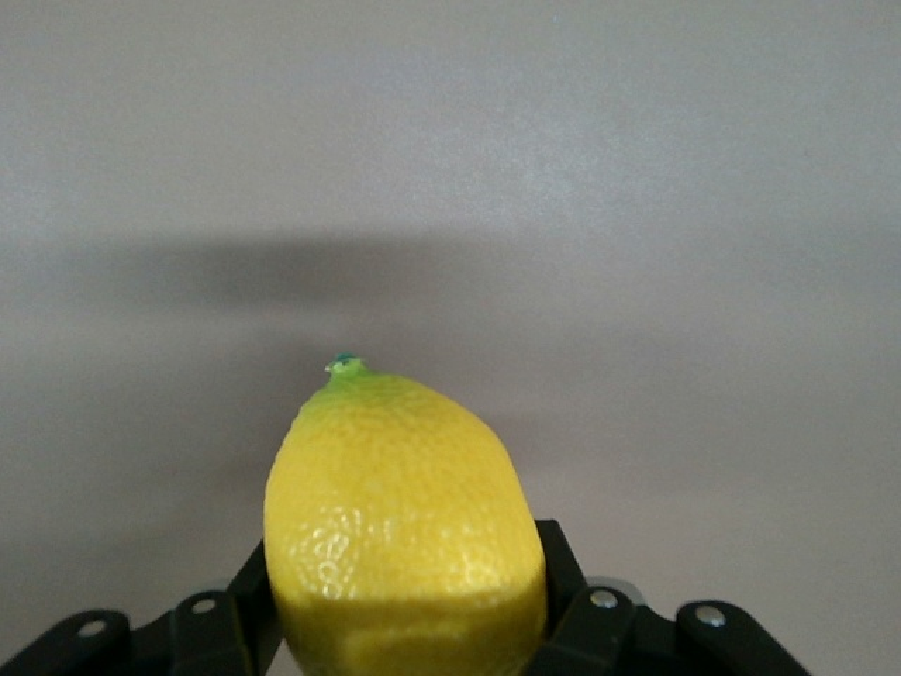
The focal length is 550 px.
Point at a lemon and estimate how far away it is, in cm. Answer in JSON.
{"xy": [404, 556], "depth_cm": 10.2}
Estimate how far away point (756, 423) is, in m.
0.261
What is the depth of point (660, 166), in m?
0.233
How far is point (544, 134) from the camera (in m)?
0.229
